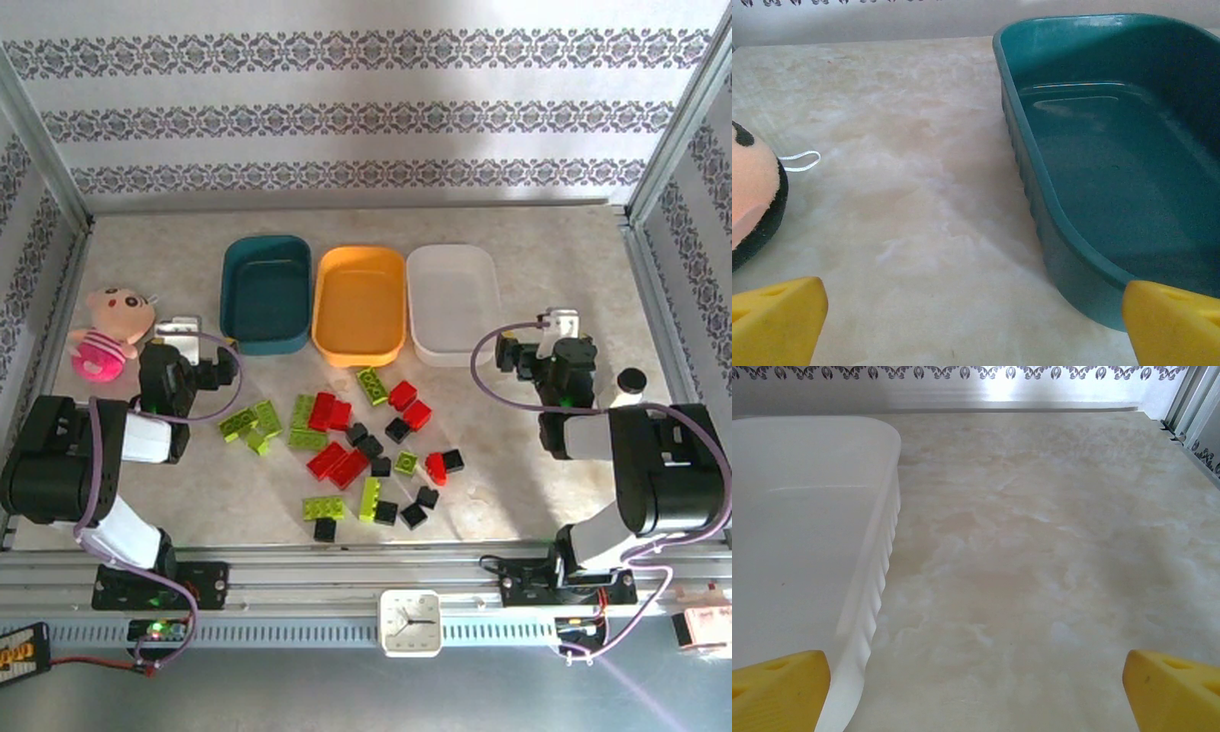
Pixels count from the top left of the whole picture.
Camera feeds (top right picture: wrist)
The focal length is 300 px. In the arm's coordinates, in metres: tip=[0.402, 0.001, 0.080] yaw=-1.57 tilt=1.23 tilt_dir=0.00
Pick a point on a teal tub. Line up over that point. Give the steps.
Teal tub: pixel (1099, 151)
Spot straight below the gripper: (971, 356)
Offset right in the image ≈ 0.097 m
Offset up in the image ≈ 0.139 m
Image right, in the arm's axes = (cos(yaw), sin(yaw)) = (cos(-1.57), sin(-1.57)) = (0.001, -1.000)
Image up, in the arm's axes = (-sin(yaw), cos(yaw)) = (1.000, 0.001)
Move = offset right × image right + offset up × image up = 0.097 × (0.001, -1.000) + 0.139 × (1.000, 0.001) = (0.139, -0.097) m
Target = tip + move = (0.402, 0.001) + (0.139, -0.097) = (0.541, -0.096) m
Length of the move = √(0.139² + (-0.097)²) = 0.169 m
Lined up before the move (within 0.02 m)? 0.169 ≥ 0.02, so no
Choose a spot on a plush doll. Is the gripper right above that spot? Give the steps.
Plush doll: pixel (751, 198)
Spot straight below the gripper: (971, 356)
Offset right in the image ≈ -0.102 m
Offset up in the image ≈ 0.049 m
Image right, in the arm's axes = (cos(yaw), sin(yaw)) = (cos(-1.57), sin(-1.57)) = (0.001, -1.000)
Image up, in the arm's axes = (-sin(yaw), cos(yaw)) = (1.000, 0.001)
Move = offset right × image right + offset up × image up = -0.102 × (0.001, -1.000) + 0.049 × (1.000, 0.001) = (0.049, 0.102) m
Target = tip + move = (0.402, 0.001) + (0.049, 0.102) = (0.451, 0.103) m
Length of the move = √(0.049² + 0.102²) = 0.113 m
Lined up (within 0.02 m)? 0.113 ≥ 0.02, so no
